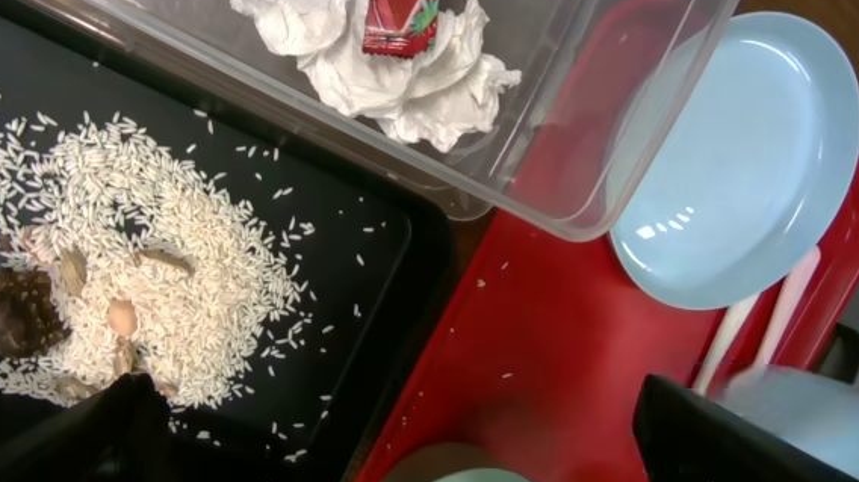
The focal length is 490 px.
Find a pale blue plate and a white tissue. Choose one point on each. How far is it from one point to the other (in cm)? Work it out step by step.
Pale blue plate: pixel (738, 197), depth: about 33.1 cm
White tissue: pixel (428, 94), depth: about 23.5 cm
Gap across the image: about 22.1 cm
Depth gap = 33.1 - 23.5 = 9.6 cm
Distance = sqrt(gap across the image^2 + depth gap^2) = sqrt(22.1^2 + 9.6^2) = 24.1 cm
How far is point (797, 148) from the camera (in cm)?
33.1
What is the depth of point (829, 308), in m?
0.372
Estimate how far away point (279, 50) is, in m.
0.214
